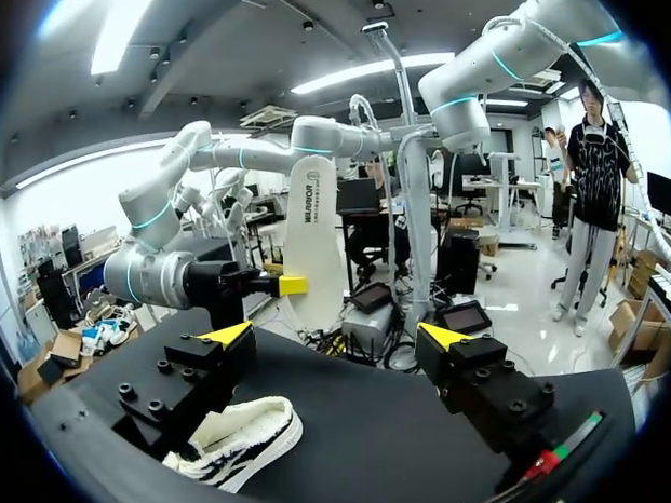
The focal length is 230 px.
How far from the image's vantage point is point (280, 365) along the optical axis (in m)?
0.392

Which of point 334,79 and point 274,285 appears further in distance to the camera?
point 334,79

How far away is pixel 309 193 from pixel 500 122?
7281mm

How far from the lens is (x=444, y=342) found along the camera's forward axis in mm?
81

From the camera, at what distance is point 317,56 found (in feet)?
9.764

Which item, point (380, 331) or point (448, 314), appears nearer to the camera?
point (448, 314)

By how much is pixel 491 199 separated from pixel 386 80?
3.316 m

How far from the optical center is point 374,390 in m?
0.314

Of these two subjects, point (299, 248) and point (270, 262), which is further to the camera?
point (270, 262)

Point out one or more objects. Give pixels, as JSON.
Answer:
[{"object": "shoe", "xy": [240, 439]}]

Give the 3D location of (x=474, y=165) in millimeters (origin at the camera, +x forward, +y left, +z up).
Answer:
(3306, -2482, 1515)

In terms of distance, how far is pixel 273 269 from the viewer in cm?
238.6

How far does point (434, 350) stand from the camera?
0.272 feet

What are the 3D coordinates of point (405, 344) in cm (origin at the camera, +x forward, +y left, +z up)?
(115.7, -39.0, -52.4)

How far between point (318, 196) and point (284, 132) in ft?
22.216

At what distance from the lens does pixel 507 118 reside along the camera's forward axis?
14.015 ft

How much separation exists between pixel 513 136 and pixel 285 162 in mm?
6839

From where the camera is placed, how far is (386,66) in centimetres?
230.8
